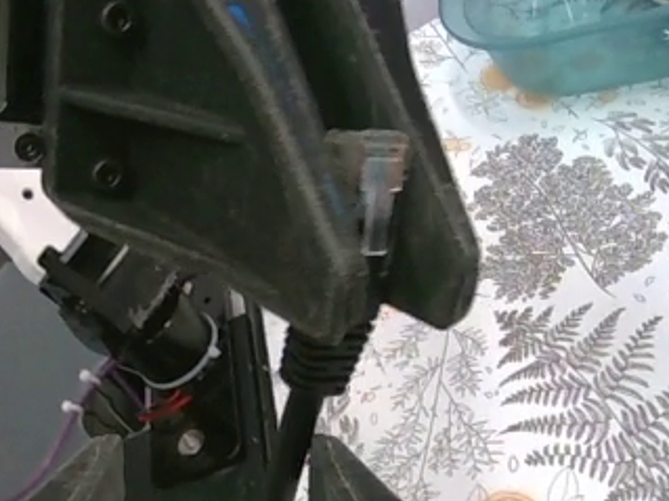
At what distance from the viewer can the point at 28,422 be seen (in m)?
0.632

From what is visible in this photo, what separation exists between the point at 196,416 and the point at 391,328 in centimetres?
14.5

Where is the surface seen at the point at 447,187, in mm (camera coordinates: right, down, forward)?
(16, -9, 127)

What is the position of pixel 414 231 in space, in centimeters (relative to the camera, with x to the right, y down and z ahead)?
(1.2, -0.3, 12.7)

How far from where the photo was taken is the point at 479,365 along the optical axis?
483 millimetres

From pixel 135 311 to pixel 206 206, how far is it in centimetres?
36.9

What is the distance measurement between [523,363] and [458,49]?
0.319 metres

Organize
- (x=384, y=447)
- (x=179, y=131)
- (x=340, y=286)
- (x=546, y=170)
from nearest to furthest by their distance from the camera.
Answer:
(x=340, y=286)
(x=179, y=131)
(x=384, y=447)
(x=546, y=170)

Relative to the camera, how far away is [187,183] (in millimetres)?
145

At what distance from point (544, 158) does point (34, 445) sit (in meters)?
0.426

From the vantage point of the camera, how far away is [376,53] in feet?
0.458

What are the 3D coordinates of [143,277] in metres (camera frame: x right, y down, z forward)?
(-0.117, 0.017, 0.499)

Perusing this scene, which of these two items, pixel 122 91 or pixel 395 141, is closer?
pixel 395 141

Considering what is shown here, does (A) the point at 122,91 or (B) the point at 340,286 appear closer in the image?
(B) the point at 340,286

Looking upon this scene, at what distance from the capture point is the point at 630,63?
0.566m

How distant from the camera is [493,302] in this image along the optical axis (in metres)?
0.510

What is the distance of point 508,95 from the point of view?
0.632 metres

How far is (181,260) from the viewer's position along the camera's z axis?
0.470 feet

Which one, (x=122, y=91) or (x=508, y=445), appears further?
(x=508, y=445)

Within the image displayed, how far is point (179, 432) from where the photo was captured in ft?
1.786

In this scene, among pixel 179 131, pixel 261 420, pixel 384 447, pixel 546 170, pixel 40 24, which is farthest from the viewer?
pixel 546 170

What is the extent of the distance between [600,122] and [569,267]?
0.397ft

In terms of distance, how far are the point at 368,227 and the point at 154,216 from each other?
0.159 feet
